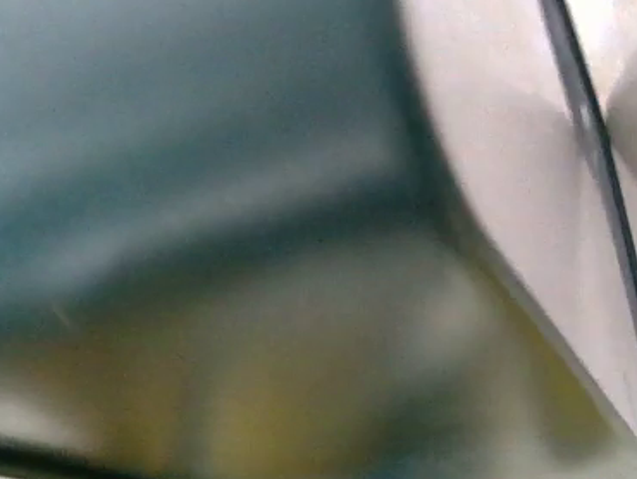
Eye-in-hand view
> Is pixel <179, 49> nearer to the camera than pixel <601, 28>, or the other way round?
pixel <179, 49>
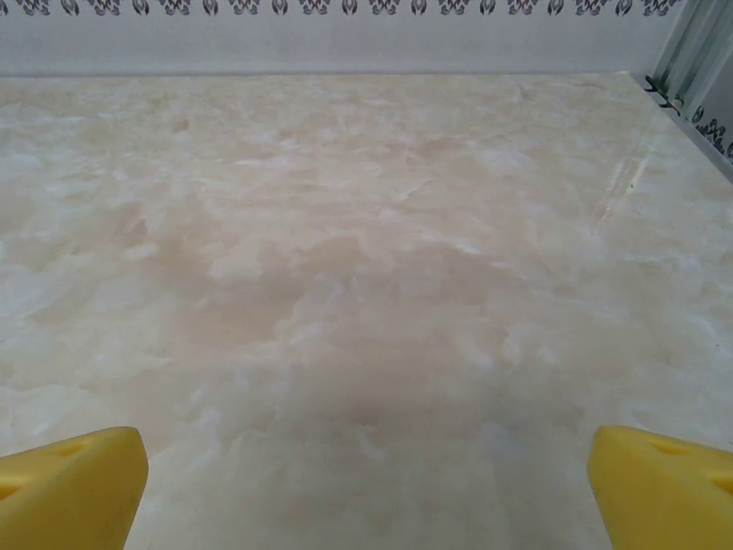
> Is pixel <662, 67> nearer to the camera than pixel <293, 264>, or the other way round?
pixel <293, 264>
